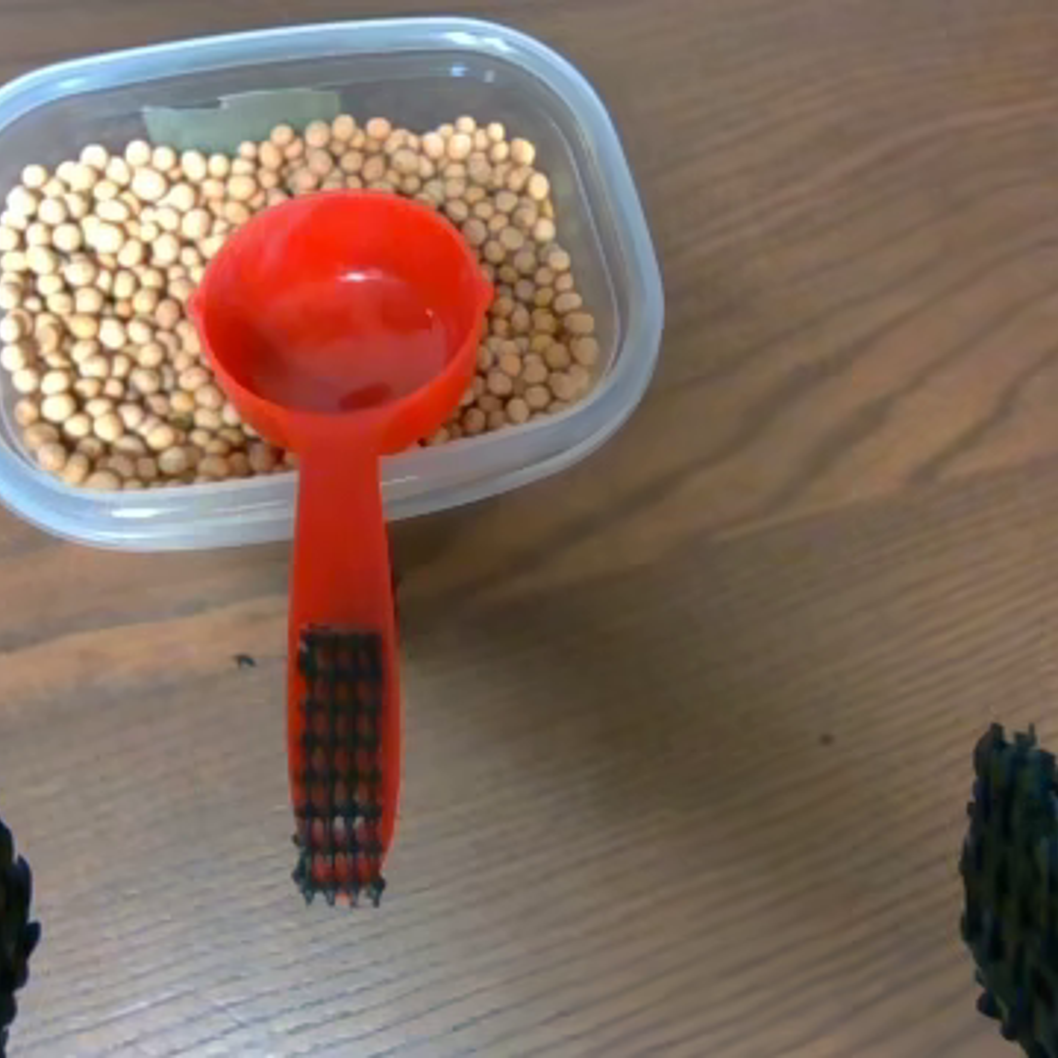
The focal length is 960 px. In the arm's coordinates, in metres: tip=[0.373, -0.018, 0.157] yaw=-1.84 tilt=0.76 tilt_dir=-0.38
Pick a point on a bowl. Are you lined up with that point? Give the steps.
Bowl: pixel (412, 72)
Where the gripper would land if lowered straight down: (403, 854)
Error right in the picture: about -0.006 m
Error up in the picture: about 0.184 m
Picture right, in the arm's axes = (cos(yaw), sin(yaw)) = (cos(-1.84), sin(-1.84)) = (-0.266, -0.964)
Picture up, in the arm's axes = (-sin(yaw), cos(yaw)) = (0.964, -0.266)
Move = error right * picture right + error up * picture up = -0.006 * (-0.266, -0.964) + 0.184 * (0.964, -0.266) = (0.179, -0.043) m
New position = tip + move = (0.373, -0.018) + (0.179, -0.043) = (0.552, -0.061) m
Length of the move = sqrt(0.179^2 + (-0.043)^2) = 0.184 m
Lined up (within 0.02 m)? 0.184 >= 0.02, so no
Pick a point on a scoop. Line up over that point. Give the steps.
Scoop: pixel (342, 295)
Where the gripper would land if lowered straight down: (403, 854)
Error right in the picture: about -0.021 m
Error up in the picture: about 0.132 m
Picture right, in the arm's axes = (cos(yaw), sin(yaw)) = (cos(-1.84), sin(-1.84)) = (-0.266, -0.964)
Picture up, in the arm's axes = (-sin(yaw), cos(yaw)) = (0.964, -0.266)
Move = error right * picture right + error up * picture up = -0.021 * (-0.266, -0.964) + 0.132 * (0.964, -0.266) = (0.133, -0.015) m
New position = tip + move = (0.373, -0.018) + (0.133, -0.015) = (0.506, -0.033) m
Length of the move = sqrt(0.133^2 + (-0.015)^2) = 0.134 m
Lined up before the move (within 0.02 m)? 0.134 >= 0.02, so no
